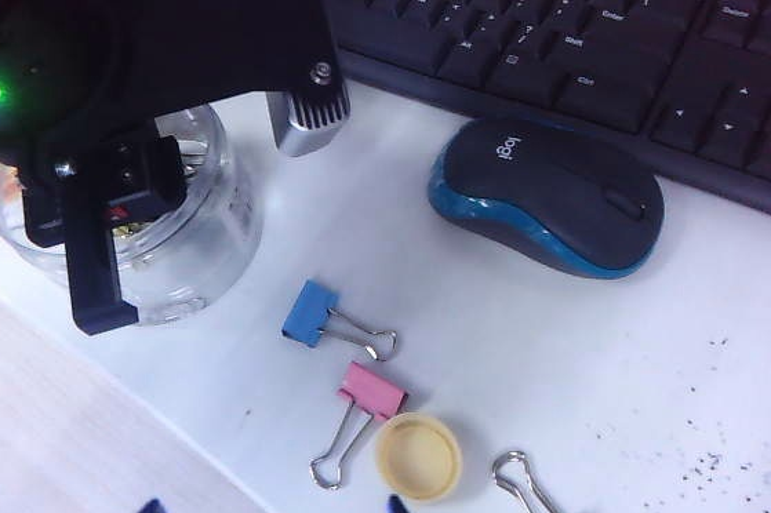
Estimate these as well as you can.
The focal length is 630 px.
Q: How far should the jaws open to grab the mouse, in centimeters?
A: 5 cm
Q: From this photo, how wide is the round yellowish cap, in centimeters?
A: 3 cm
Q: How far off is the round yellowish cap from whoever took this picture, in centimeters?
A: 24 cm
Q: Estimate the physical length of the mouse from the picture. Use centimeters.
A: 9 cm
